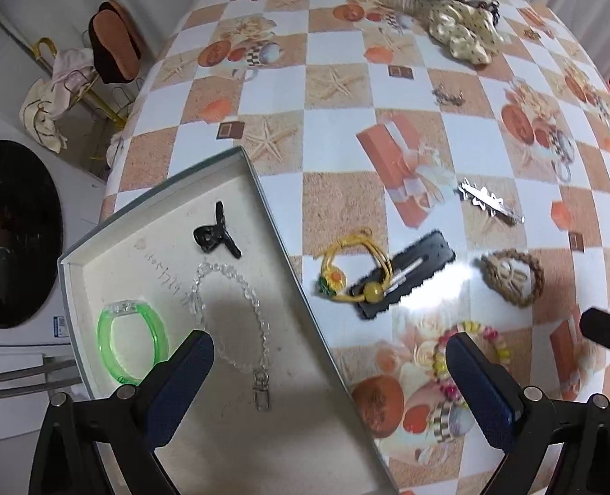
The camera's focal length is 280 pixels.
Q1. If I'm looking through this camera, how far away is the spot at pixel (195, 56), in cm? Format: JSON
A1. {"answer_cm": 26.4}

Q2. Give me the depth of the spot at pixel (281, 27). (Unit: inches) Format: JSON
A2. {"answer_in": 10.4}

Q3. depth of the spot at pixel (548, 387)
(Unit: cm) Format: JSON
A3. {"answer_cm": 15.2}

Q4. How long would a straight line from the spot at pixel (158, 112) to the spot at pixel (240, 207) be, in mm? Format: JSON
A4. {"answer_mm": 166}

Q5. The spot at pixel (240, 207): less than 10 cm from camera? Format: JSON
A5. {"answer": false}

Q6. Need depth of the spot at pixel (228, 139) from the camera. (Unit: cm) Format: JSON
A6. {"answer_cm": 23.0}

